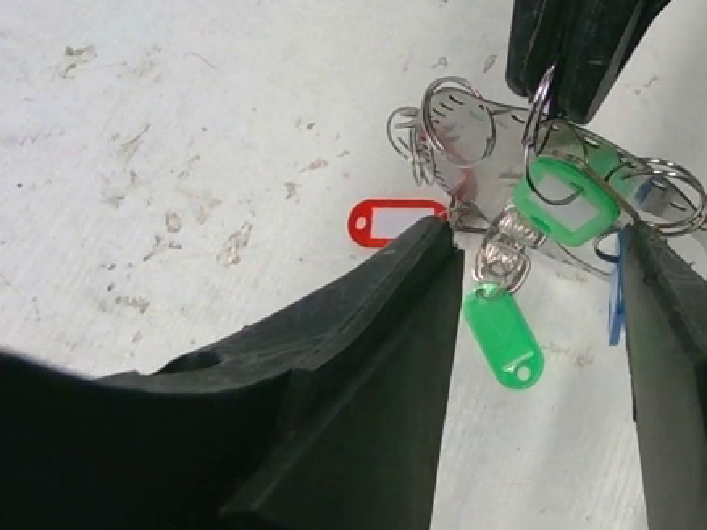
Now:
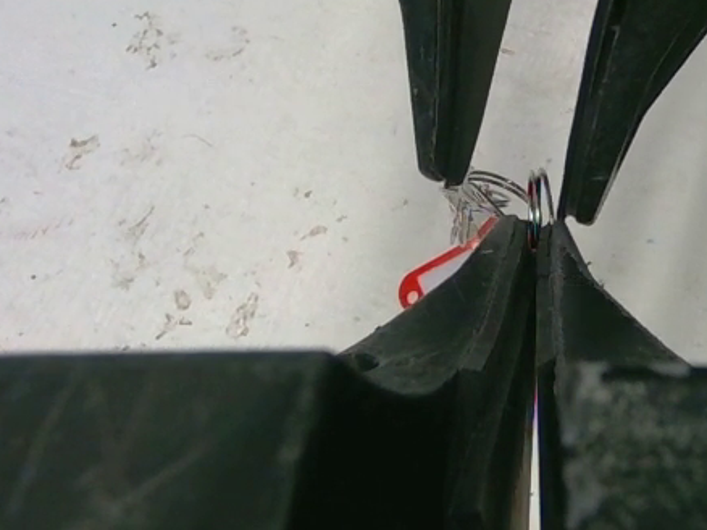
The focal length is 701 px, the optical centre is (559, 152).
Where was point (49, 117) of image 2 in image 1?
[45, 21]
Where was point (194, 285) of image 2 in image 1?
[186, 208]
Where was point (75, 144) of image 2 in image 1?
[70, 52]
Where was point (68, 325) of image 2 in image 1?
[53, 238]
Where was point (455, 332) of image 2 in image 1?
on the gripper
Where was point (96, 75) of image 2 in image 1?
out of view
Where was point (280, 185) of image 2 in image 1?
[282, 113]
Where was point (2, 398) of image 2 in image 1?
on the gripper
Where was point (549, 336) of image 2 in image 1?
on the gripper
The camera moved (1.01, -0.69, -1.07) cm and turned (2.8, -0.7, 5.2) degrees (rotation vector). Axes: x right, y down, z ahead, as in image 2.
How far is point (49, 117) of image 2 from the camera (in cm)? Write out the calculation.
Match in image 1: (45, 21)
Lens distortion: too large to triangulate
Depth: about 37.2 cm
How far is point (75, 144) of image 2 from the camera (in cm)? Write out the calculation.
Match in image 1: (70, 52)
Lens distortion: too large to triangulate
Depth: about 36.6 cm
